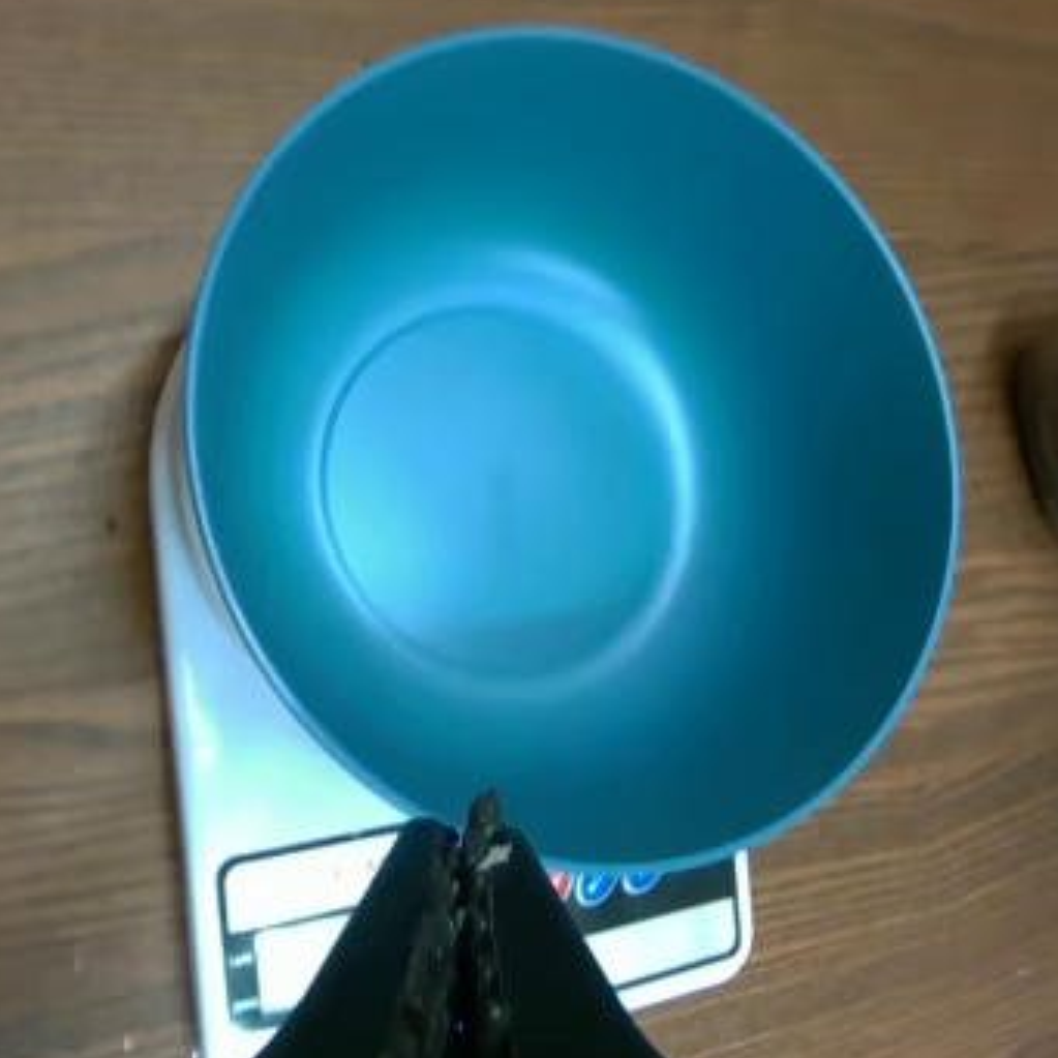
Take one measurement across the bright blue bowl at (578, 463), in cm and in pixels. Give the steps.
Physical span ≈ 16.3 cm
Edges: (572, 32), (572, 864)
Span in the image = 864 - 32 = 832 px
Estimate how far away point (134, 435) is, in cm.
26.1
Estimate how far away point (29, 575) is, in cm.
24.6
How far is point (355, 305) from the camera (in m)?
0.237
